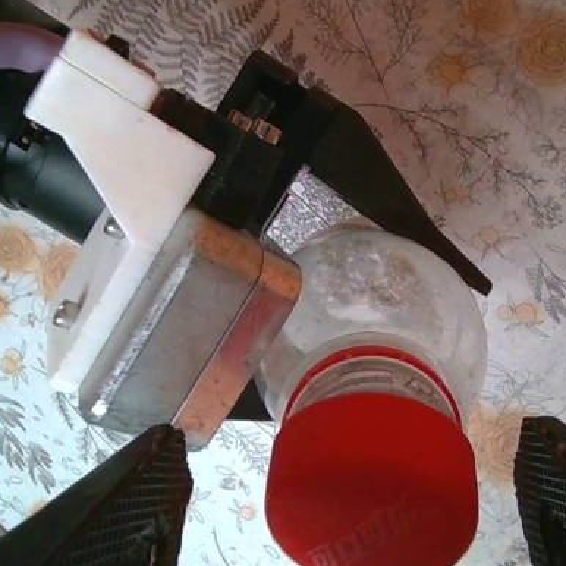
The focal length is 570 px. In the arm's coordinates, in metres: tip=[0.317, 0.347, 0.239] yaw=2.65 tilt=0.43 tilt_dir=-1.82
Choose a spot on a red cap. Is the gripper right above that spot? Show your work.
Red cap: pixel (371, 494)
Going straight down, the gripper lands at: (354, 448)
Gap right in the image ≈ 0.005 m
Gap up in the image ≈ 0.001 m
Image right, in the arm's axes = (cos(yaw), sin(yaw)) = (cos(2.65), sin(2.65)) = (-0.882, 0.472)
Image up, in the arm's axes = (-sin(yaw), cos(yaw)) = (-0.472, -0.882)
Move = gap right × image right + gap up × image up = 0.005 × (-0.882, 0.472) + 0.001 × (-0.472, -0.882) = (-0.005, 0.001) m
Goal = tip + move = (0.317, 0.347) + (-0.005, 0.001) = (0.312, 0.348) m
Length of the move = √((-0.005)² + 0.001²) = 0.005 m
Lined up (within 0.02 m)? 0.005 < 0.02, so yes
